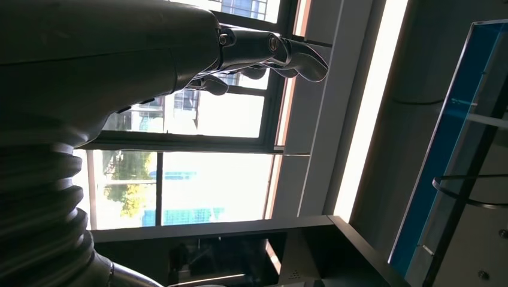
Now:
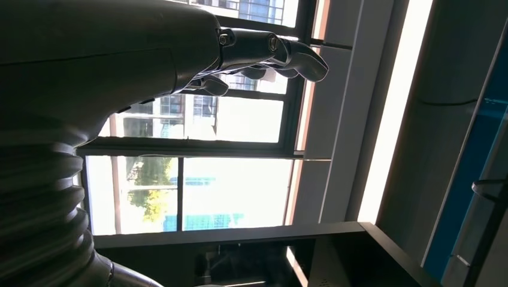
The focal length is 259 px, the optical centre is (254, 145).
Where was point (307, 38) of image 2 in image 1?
[289, 34]
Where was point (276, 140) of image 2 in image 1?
[257, 135]
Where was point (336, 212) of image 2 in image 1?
[314, 206]
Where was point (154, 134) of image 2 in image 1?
[132, 128]
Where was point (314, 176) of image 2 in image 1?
[293, 171]
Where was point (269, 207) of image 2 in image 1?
[248, 201]
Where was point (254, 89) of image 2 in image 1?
[236, 84]
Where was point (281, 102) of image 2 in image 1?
[262, 97]
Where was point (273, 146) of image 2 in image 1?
[254, 141]
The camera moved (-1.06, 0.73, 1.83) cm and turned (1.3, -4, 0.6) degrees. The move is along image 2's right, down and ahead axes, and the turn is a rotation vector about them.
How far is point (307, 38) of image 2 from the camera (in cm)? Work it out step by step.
In image 1: (289, 34)
Lens distortion: small
Without the rotation = (289, 34) rotated by (-1.3, 4, -0.6) degrees = (306, 39)
Parallax in x = 306 - 307 = -1 px, too small to triangulate
Estimated depth ≈ 240.2 cm
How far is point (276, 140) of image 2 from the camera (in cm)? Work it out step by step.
In image 1: (257, 135)
Lens distortion: small
Without the rotation = (257, 135) rotated by (-1.3, 4, -0.6) degrees = (275, 141)
Parallax in x = 275 - 276 = -1 px, too small to triangulate
Estimated depth ≈ 271.3 cm
